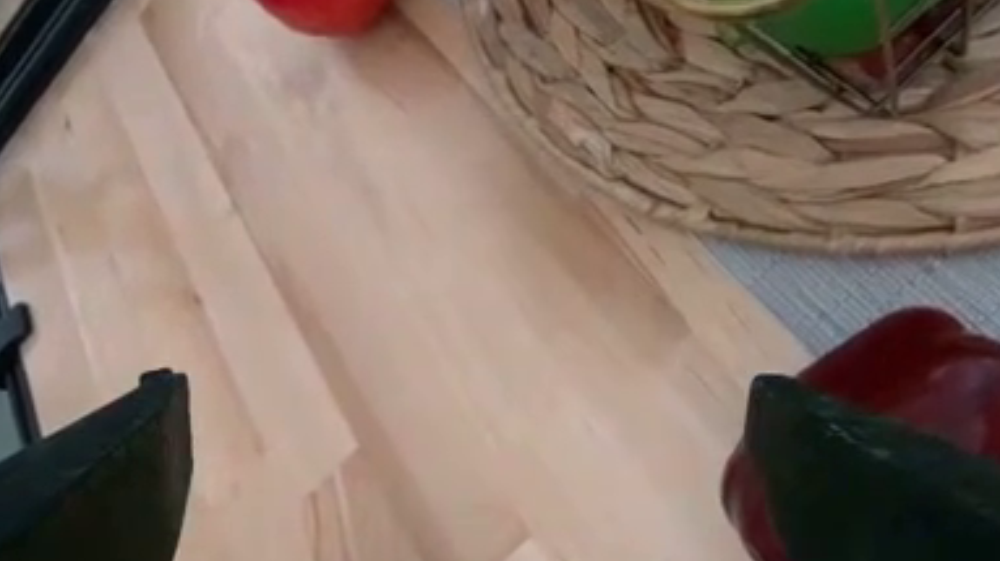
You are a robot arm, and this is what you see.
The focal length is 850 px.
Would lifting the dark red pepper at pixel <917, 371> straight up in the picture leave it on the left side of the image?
no
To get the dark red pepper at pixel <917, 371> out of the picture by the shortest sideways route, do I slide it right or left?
right
